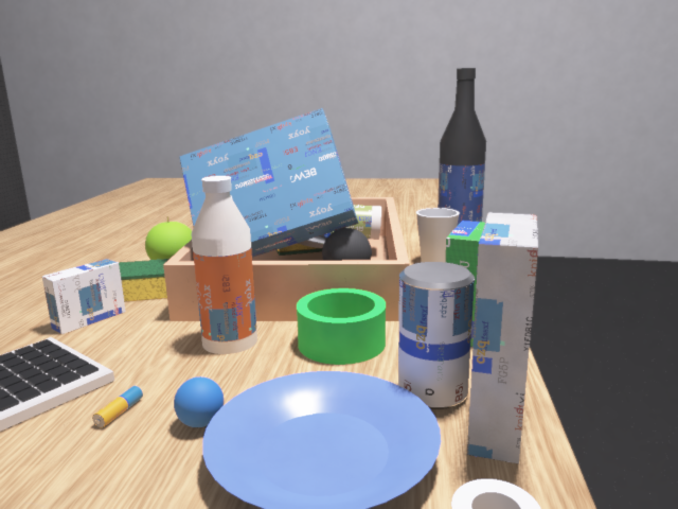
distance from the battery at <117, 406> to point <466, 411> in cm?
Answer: 31.3 cm
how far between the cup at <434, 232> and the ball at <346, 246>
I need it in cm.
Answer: 19.6 cm
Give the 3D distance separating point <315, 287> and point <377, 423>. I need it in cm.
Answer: 24.0 cm
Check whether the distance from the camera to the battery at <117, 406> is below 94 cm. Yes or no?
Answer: yes
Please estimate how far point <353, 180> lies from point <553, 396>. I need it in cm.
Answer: 110.1 cm
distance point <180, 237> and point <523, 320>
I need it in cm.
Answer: 61.9 cm
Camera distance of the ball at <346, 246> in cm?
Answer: 72.4 cm
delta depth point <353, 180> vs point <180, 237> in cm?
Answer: 78.8 cm
